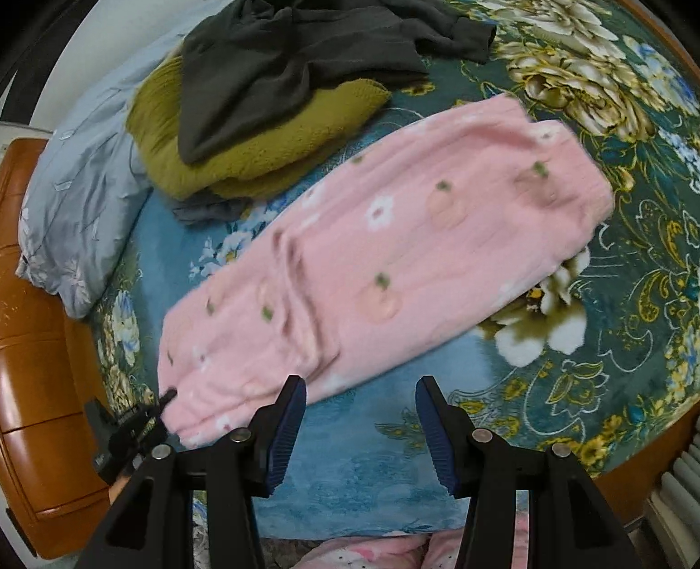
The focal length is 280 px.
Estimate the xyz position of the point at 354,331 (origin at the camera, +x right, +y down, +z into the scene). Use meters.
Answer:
(0.005, 0.050, 0.293)

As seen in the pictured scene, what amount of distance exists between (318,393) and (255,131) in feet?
1.110

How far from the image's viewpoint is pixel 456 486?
5.8 cm

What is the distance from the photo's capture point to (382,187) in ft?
0.900

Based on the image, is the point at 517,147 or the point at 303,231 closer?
the point at 517,147

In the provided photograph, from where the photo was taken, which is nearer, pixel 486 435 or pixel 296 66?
pixel 486 435

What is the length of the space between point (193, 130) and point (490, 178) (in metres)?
0.364

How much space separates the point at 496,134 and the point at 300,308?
277 mm

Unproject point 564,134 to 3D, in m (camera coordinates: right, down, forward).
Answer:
(0.218, -0.159, 0.193)

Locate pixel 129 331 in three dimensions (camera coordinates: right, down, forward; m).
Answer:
(-0.612, 0.119, 0.591)

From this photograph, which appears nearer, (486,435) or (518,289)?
(486,435)

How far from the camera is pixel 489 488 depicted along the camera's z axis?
50 mm

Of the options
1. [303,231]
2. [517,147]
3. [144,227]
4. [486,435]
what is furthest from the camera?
[144,227]

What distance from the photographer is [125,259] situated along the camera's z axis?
626 mm

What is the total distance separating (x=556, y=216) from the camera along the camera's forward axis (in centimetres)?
21.4

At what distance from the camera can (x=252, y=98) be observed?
0.937ft

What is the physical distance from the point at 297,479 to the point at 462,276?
35.1 centimetres

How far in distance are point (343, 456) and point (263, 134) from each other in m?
0.421

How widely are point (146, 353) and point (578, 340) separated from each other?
80.9cm

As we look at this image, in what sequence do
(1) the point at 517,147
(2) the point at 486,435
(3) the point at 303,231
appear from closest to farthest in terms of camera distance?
(2) the point at 486,435 < (1) the point at 517,147 < (3) the point at 303,231

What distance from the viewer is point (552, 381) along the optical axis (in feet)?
0.728

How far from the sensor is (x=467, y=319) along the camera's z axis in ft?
0.828

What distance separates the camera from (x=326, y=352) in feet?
0.973
